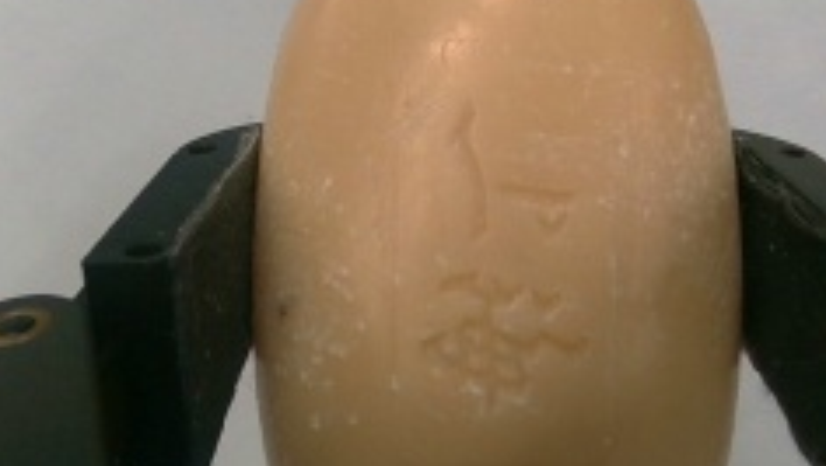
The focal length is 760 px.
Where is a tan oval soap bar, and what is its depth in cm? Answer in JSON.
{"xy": [498, 225], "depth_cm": 8.0}
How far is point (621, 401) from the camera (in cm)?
7.9
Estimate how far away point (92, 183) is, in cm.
18.0
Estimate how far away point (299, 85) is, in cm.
9.0
